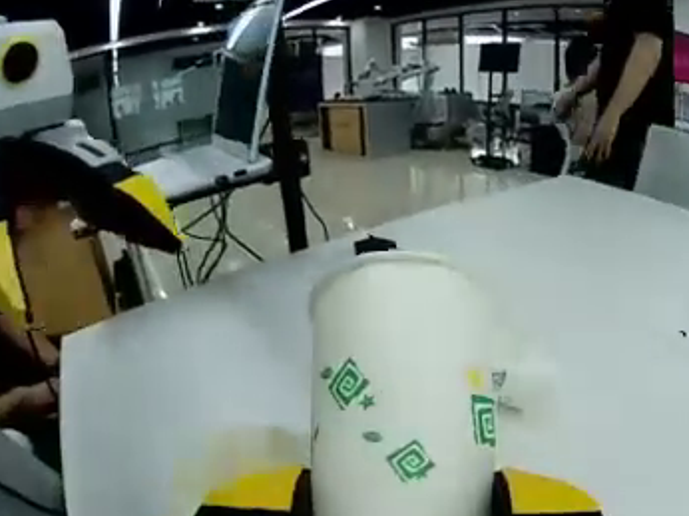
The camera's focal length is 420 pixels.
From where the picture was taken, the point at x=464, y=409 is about 99 mm away.
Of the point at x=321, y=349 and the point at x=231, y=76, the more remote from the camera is the point at x=231, y=76.
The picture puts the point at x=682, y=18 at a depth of 2899 mm.
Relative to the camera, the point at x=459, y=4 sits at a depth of 4844 mm.
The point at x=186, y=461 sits 289 mm from the camera.
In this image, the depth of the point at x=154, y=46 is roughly 5117 mm.
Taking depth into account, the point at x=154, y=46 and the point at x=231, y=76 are 5875 mm apart.
